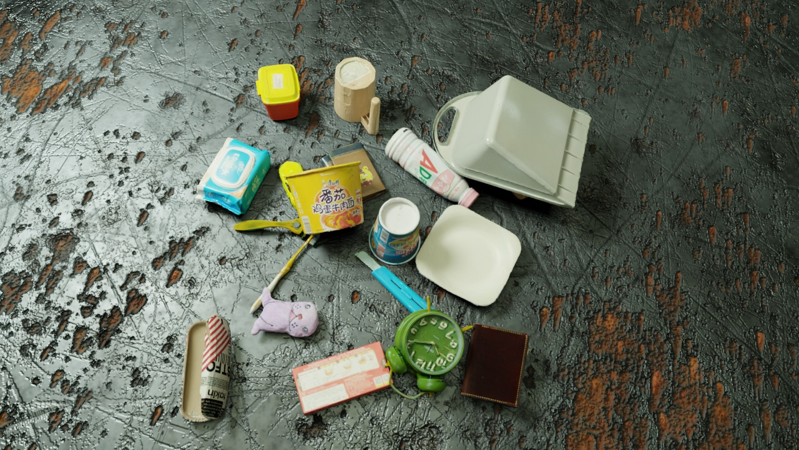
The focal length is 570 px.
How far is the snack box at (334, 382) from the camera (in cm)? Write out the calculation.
Endpoints: (297, 391), (386, 362)
Real span: about 15.4 cm
Apparent span = sqrt((386 - 297)^2 + (391 - 362)^2) = 94 px
Distance = focal length * real span / apparent span = 570 * 15.4 / 94 = 93.4 cm
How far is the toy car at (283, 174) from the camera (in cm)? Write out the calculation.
Endpoints: (300, 163), (292, 206)
Real span: about 8.2 cm
Apparent span = sqrt((300 - 292)^2 + (206 - 163)^2) = 44 px
Distance = focal length * real span / apparent span = 570 * 8.2 / 44 = 106.2 cm
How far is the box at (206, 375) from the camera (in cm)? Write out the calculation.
Endpoints: (211, 316), (203, 421)
Real span: about 16.9 cm
Apparent span = sqrt((211 - 203)^2 + (421 - 316)^2) = 105 px
Distance = focal length * real span / apparent span = 570 * 16.9 / 105 = 91.7 cm
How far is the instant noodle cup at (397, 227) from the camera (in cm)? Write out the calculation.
Endpoints: (394, 197), (394, 265)
Real span: about 12.0 cm
Apparent span = 265 - 197 = 68 px
Distance = focal length * real span / apparent span = 570 * 12.0 / 68 = 100.6 cm
